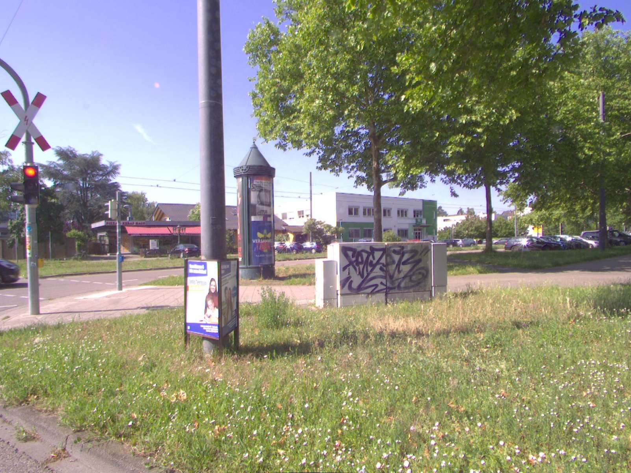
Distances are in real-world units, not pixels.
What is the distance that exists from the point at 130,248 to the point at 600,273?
46.1 m

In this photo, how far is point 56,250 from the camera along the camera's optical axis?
143 ft

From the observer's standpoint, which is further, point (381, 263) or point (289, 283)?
point (289, 283)

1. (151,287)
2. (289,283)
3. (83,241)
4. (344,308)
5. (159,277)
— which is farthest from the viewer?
(83,241)

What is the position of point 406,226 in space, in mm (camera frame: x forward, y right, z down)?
(78023, 18121, -1983)

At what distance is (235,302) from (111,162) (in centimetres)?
7513

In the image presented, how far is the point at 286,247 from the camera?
4577 centimetres

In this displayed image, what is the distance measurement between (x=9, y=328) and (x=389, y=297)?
7.57 m

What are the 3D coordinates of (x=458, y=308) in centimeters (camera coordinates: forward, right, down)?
(759, 280, 135)

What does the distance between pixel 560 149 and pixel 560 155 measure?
0.45 m

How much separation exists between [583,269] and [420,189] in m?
13.0

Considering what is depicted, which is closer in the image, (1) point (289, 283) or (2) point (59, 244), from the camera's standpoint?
(1) point (289, 283)

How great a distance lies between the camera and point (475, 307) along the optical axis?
763 cm

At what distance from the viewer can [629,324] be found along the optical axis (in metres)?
5.51

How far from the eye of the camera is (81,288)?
1345 centimetres

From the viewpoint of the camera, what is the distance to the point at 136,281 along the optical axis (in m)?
15.8

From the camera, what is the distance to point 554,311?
7.20m

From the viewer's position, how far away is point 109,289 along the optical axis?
13195mm

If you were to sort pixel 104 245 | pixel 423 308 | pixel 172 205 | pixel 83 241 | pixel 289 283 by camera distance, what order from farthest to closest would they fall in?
pixel 172 205
pixel 83 241
pixel 104 245
pixel 289 283
pixel 423 308

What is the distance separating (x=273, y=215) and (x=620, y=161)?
26.5m

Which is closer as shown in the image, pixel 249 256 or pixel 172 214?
pixel 249 256

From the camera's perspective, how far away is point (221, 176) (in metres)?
4.65

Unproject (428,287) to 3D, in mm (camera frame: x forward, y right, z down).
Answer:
(9154, 2669, 1160)
